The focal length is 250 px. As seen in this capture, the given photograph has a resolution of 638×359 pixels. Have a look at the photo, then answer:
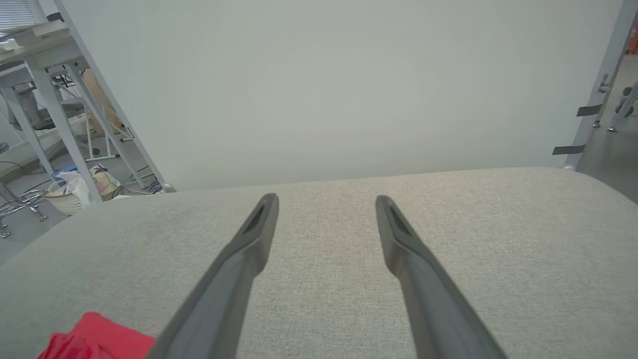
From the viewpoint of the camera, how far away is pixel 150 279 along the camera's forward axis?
0.316 metres

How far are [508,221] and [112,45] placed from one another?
914mm

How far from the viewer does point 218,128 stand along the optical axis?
0.688m

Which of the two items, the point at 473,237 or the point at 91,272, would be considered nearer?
the point at 473,237

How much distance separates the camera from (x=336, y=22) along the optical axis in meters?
0.491

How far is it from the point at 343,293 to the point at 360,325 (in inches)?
1.42

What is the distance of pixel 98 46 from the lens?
61.2cm

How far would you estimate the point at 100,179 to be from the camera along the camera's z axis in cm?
130.0

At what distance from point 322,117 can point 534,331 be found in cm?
53.1

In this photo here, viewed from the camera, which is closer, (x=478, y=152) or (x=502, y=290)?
(x=502, y=290)

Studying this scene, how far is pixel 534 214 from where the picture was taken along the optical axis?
0.306 metres

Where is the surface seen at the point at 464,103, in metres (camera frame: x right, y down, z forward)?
(0.323, -0.164, 0.532)

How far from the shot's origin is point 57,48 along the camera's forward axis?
92.4 centimetres

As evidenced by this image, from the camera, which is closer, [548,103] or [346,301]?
[346,301]

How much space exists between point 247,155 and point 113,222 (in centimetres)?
35.4

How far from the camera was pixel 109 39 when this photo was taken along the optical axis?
0.596 m

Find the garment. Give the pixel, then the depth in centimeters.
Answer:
(95, 339), 23.8 centimeters

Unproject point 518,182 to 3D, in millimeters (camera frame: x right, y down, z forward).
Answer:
(313, 7, 373)
